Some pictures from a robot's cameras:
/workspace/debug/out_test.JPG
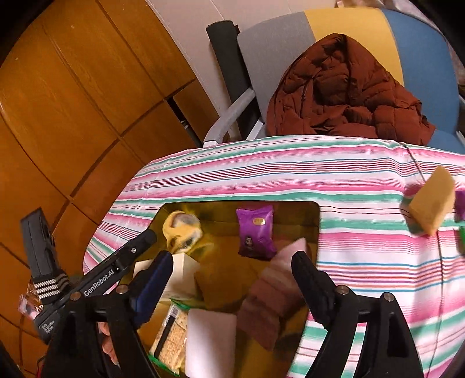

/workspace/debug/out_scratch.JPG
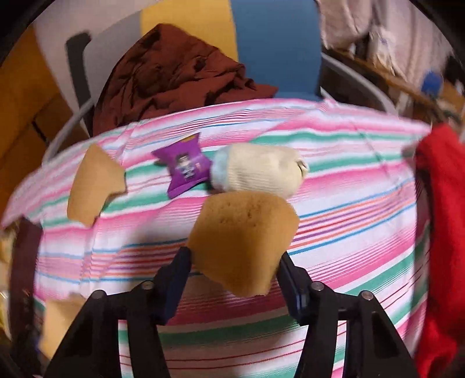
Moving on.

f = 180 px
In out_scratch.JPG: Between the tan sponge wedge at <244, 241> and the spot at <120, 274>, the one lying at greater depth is the spot at <120, 274>.
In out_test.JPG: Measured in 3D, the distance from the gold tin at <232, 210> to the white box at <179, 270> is 11.2 cm.
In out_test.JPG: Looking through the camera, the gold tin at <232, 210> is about 25.6 cm away.
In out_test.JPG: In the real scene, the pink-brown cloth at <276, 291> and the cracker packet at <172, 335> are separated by 14.9 cm, point to point.
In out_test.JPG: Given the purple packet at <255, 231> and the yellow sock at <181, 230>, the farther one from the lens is the yellow sock.
